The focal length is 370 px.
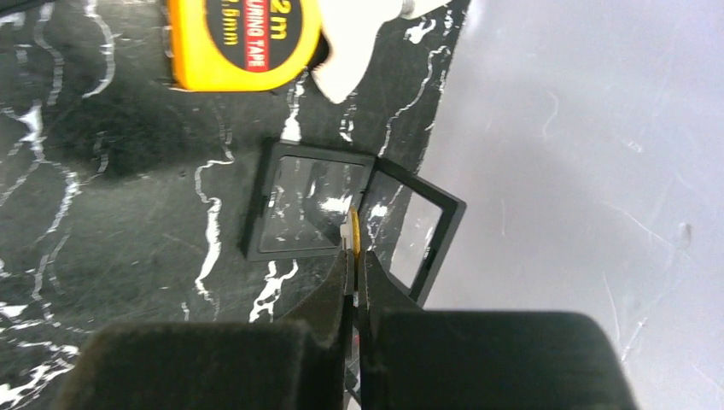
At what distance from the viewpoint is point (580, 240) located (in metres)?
0.218

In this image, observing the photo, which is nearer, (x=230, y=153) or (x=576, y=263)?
(x=230, y=153)

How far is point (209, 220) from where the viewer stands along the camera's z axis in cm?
18.8

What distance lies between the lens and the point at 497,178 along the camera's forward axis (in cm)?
26.0

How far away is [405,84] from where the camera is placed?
0.225 metres

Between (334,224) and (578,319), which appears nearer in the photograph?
(578,319)

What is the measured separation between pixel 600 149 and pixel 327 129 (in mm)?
154

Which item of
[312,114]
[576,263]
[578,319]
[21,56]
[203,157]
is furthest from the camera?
[576,263]

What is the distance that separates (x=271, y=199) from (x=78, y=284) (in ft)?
0.305

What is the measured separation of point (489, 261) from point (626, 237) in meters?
0.088

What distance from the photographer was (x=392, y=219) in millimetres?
271

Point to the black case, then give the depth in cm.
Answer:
[253,213], 19.8 cm

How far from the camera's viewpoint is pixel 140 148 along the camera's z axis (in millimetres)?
154

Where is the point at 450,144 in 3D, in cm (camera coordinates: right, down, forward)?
(6.8, -4.9, 28.5)

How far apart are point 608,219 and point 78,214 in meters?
0.261

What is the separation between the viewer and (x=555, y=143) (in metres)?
0.227

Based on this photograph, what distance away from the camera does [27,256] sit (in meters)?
0.146

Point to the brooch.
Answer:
(348, 231)

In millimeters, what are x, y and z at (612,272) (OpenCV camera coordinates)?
(140, 35, 206)
